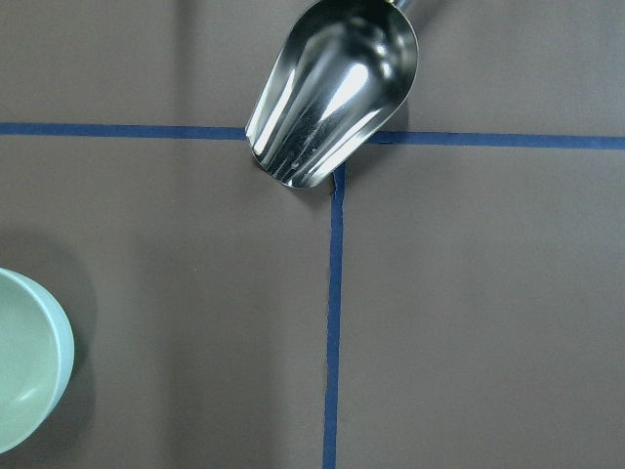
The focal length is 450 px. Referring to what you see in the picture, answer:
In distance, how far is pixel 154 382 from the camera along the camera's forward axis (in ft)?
1.192

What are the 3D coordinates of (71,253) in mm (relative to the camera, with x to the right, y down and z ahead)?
(-198, 17, 368)

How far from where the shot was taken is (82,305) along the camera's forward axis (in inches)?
14.47

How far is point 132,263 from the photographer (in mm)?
366

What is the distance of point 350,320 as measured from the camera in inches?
14.11

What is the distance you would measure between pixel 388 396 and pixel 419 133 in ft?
0.687

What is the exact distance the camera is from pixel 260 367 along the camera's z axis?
0.360 m

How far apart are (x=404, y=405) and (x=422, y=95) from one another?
0.245 meters

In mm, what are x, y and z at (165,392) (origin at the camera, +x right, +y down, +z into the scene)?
(-119, 128, 363)

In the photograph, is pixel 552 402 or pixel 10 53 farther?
pixel 10 53

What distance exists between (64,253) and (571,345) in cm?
41.1

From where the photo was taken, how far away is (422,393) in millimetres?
355

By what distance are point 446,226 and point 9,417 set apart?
0.371 m

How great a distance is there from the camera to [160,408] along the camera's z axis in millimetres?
362

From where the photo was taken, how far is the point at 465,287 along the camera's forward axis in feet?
1.166

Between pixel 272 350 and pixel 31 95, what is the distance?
0.289 metres

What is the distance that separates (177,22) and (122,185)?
0.140 m

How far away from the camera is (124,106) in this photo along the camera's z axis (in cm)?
36.9

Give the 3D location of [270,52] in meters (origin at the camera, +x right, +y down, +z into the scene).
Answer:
(-0.035, -0.147, 0.366)

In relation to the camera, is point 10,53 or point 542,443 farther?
point 10,53
